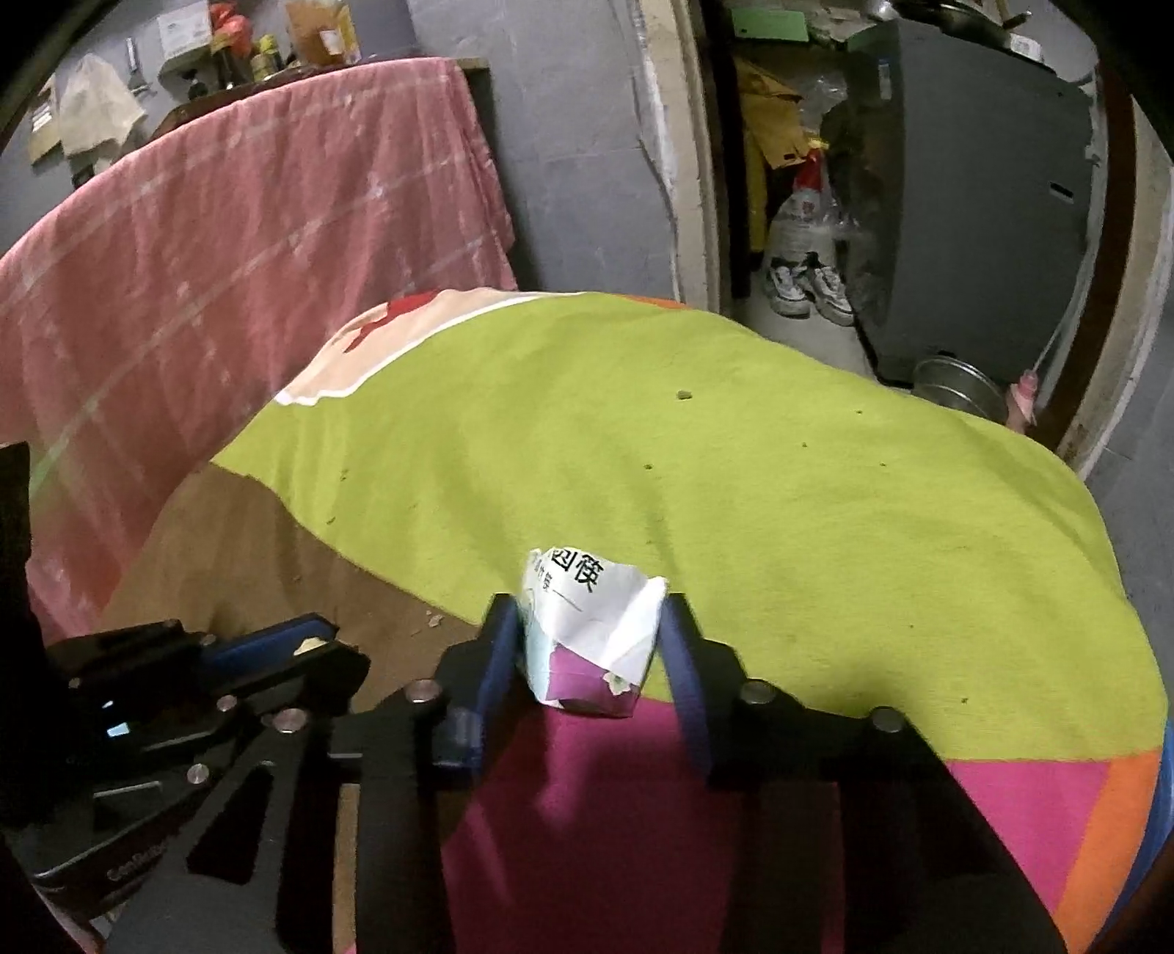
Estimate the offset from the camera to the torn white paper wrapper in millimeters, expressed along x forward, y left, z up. (104, -3, -34)
